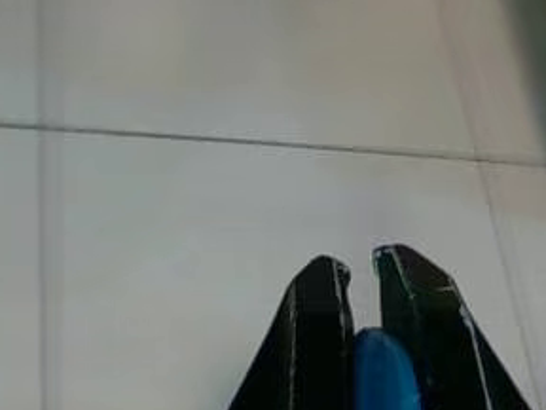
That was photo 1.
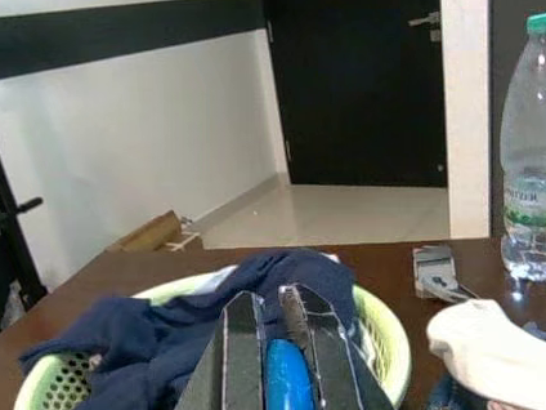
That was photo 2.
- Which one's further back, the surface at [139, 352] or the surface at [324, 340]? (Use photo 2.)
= surface at [139, 352]
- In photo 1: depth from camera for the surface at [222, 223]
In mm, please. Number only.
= 860
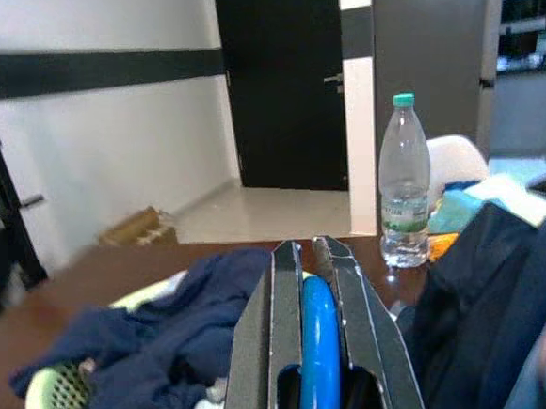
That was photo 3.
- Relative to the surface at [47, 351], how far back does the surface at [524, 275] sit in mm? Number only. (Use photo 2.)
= 129
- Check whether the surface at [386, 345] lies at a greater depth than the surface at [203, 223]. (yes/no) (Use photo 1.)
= No.
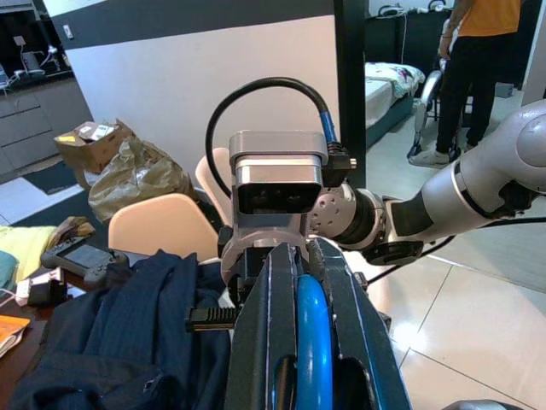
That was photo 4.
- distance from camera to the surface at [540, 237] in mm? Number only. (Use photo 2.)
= 537
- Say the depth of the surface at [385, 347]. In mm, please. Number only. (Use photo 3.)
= 71
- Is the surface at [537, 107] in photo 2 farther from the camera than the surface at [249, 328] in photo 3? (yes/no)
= Yes.
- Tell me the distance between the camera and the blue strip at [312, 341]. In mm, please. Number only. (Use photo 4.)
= 67
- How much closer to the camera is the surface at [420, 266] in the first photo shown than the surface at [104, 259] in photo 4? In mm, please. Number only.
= 552
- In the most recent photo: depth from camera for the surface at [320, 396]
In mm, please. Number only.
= 62
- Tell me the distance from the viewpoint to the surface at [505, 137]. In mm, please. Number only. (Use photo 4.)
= 266
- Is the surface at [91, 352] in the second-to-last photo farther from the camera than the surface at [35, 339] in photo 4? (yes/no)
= No.
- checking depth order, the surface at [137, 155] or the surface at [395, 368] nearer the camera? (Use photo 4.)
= surface at [395, 368]
